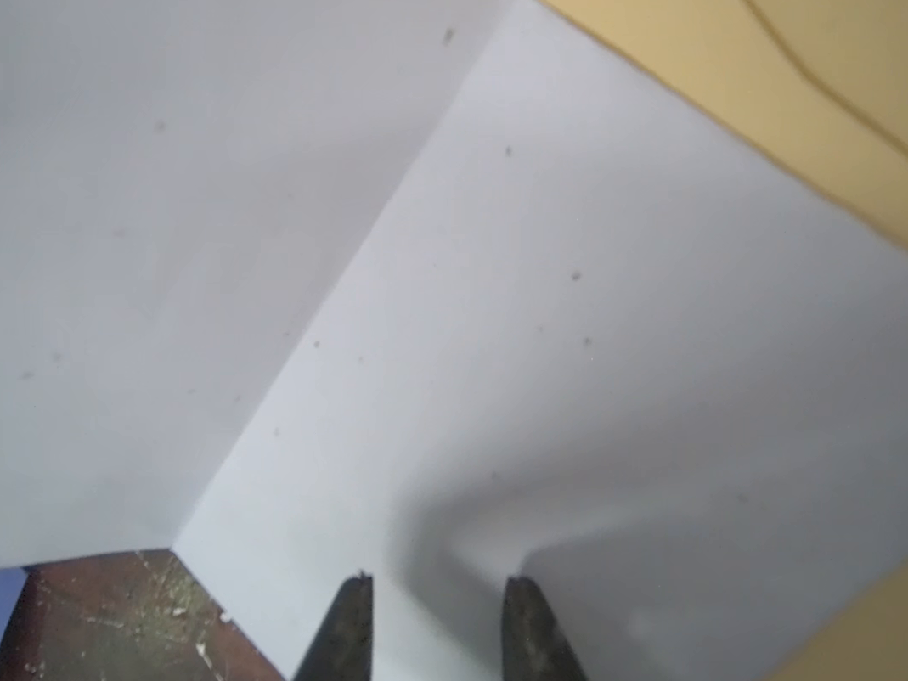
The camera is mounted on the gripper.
Relative to my fingers, the white paper seen at (623, 381) is on my right.
The forward distance from the fingertips along the gripper's axis to the white paper seen at (623, 381) is 0.4 inches.
